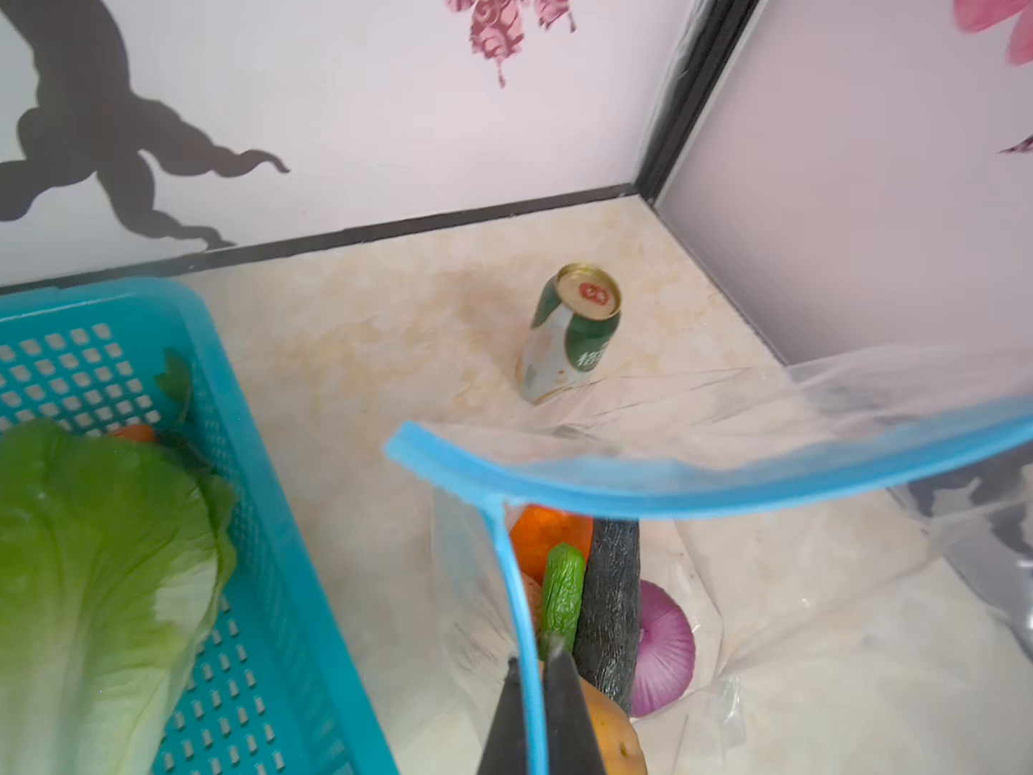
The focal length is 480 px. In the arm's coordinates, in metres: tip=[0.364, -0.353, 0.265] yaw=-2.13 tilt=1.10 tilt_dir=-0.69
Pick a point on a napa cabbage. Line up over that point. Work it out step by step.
Napa cabbage: pixel (39, 612)
Spot straight below the gripper: (424, 749)
Offset right in the picture ≈ -0.173 m
Offset up in the picture ≈ 0.041 m
Picture right, in the arm's axes = (cos(yaw), sin(yaw)) = (cos(-2.13), sin(-2.13)) = (-0.531, -0.848)
Picture up, in the arm's axes = (-sin(yaw), cos(yaw)) = (0.848, -0.531)
Move = offset right · picture right + offset up · picture up = -0.173 · (-0.531, -0.848) + 0.041 · (0.848, -0.531) = (0.127, 0.125) m
Goal = tip + move = (0.364, -0.353) + (0.127, 0.125) = (0.491, -0.228) m
Length of the move = √(0.127² + 0.125²) = 0.178 m
Lined up before moving (within 0.02 m)? 0.178 ≥ 0.02, so no
